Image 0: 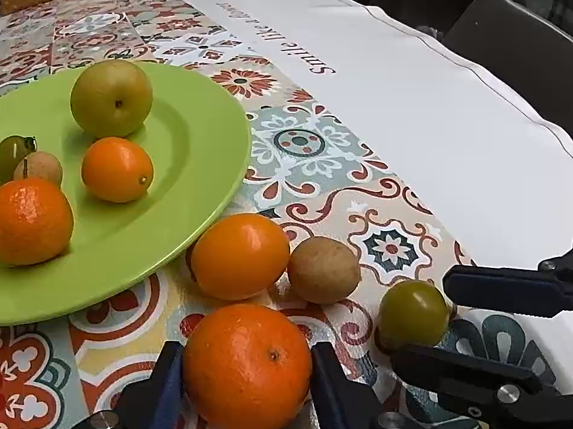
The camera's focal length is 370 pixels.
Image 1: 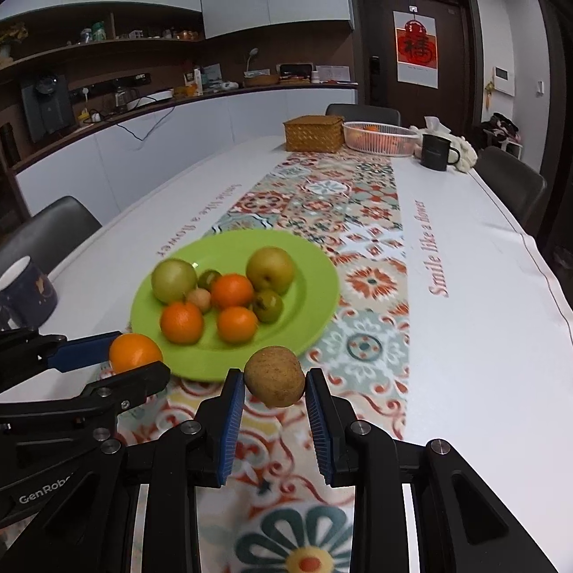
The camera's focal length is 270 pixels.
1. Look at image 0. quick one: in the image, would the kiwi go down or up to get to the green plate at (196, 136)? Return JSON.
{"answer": "up"}
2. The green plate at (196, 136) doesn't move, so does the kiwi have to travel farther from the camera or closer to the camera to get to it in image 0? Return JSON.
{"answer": "farther"}
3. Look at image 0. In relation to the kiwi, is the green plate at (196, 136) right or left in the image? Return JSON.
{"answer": "left"}
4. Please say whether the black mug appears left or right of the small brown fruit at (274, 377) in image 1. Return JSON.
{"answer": "right"}
